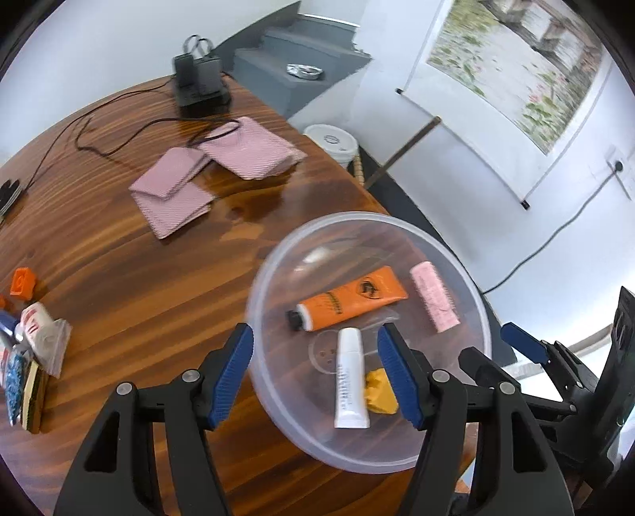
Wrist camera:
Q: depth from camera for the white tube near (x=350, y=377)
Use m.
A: 0.160 m.
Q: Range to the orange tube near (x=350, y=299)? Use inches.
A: 7.5 in.
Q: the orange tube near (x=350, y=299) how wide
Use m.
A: 0.027 m.
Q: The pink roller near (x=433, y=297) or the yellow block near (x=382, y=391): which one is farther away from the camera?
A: The pink roller.
